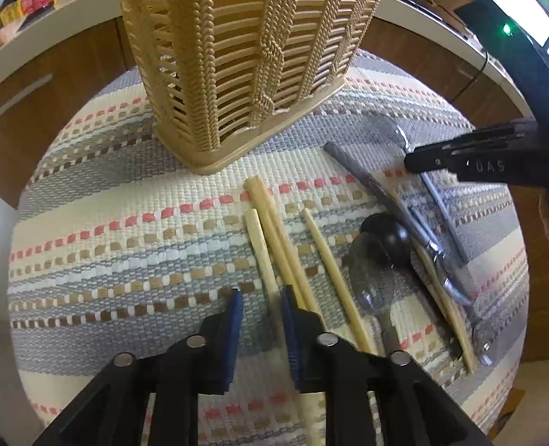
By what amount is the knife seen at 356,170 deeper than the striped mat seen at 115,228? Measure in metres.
0.042
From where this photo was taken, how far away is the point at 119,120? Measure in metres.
0.161
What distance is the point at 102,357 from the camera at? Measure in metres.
0.098
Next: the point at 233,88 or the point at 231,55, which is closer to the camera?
point at 231,55
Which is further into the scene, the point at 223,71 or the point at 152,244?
point at 152,244
